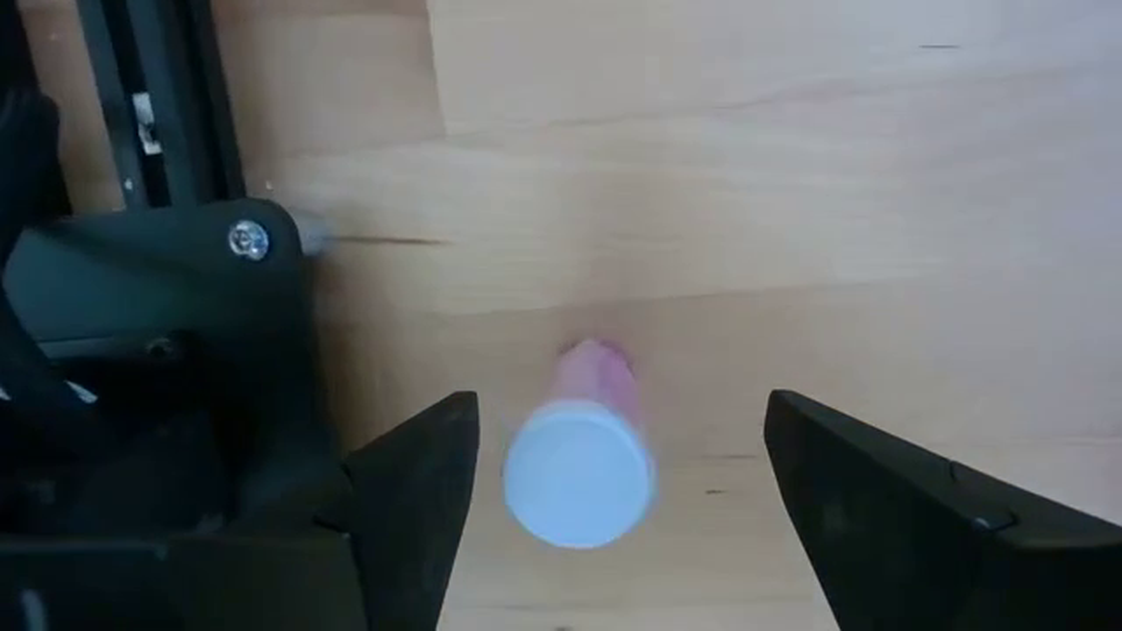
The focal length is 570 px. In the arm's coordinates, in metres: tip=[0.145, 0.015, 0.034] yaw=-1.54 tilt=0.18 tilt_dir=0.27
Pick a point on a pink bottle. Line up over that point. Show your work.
Pink bottle: at (584, 460)
Spot straight below the gripper: (618, 419)
Error right in the image ≈ -0.007 m
Error up in the image ≈ -0.003 m
Image right, in the arm's axes = (cos(yaw), sin(yaw)) = (cos(-1.54), sin(-1.54)) = (0.031, -1.000)
Image up, in the arm's axes = (-sin(yaw), cos(yaw)) = (1.000, 0.031)
Move = error right × image right + error up × image up = -0.007 × (0.031, -1.000) + (-0.003) × (1.000, 0.031) = (-0.003, 0.007) m
Goal = tip + move = (0.145, 0.015) + (-0.003, 0.007) = (0.142, 0.022) m
Distance to move = √((-0.003)² + 0.007²) = 0.008 m
Lined up already (within 0.02 m)? 0.008 < 0.02, so yes
